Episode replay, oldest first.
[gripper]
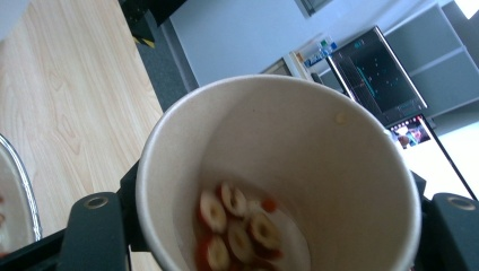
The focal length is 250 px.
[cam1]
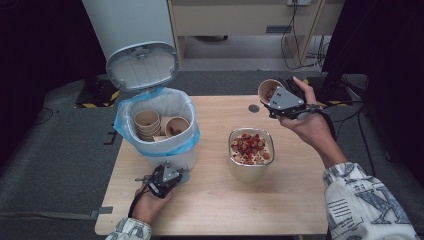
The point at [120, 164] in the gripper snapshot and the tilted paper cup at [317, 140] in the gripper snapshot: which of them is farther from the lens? the point at [120, 164] in the gripper snapshot
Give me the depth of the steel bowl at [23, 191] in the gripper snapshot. 162 mm
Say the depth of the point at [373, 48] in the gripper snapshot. 1592 mm
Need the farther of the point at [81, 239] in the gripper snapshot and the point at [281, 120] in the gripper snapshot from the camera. the point at [281, 120] in the gripper snapshot
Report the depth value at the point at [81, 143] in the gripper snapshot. 339 mm
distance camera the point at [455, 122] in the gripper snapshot 2303 mm
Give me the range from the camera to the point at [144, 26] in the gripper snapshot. 1639 mm
